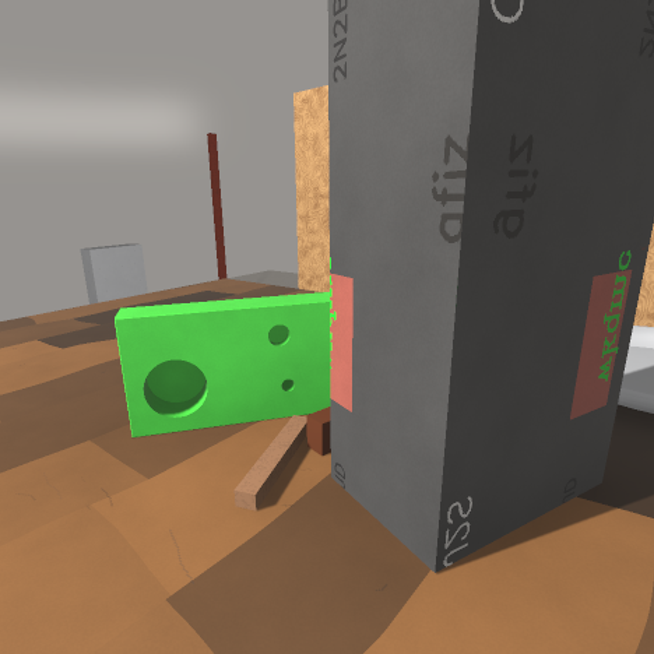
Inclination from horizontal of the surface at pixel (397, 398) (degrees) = 90 degrees
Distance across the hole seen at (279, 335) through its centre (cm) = 1.3 cm
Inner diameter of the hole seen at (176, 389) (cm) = 3.4 cm
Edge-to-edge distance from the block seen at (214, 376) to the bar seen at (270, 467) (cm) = 1.3 cm
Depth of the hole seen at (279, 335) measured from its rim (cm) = 0.6 cm
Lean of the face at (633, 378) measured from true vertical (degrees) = 90 degrees
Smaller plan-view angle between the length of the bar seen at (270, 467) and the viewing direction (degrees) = 16 degrees
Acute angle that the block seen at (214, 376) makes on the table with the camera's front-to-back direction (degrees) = 73 degrees
